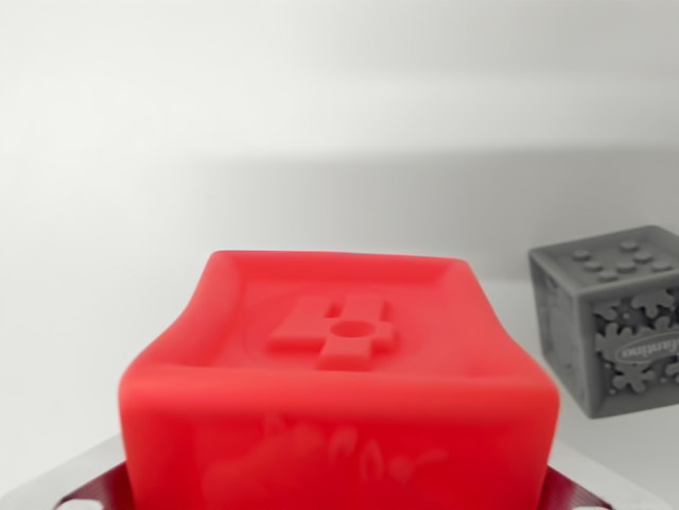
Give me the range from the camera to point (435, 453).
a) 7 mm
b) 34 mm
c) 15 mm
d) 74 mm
d) 74 mm
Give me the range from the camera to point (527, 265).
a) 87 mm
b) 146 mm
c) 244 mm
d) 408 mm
c) 244 mm
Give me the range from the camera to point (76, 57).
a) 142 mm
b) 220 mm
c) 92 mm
b) 220 mm
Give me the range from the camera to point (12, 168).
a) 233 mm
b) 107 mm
a) 233 mm
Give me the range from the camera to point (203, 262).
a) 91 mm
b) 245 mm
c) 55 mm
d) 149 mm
b) 245 mm
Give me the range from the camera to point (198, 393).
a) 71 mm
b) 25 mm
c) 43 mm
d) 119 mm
a) 71 mm
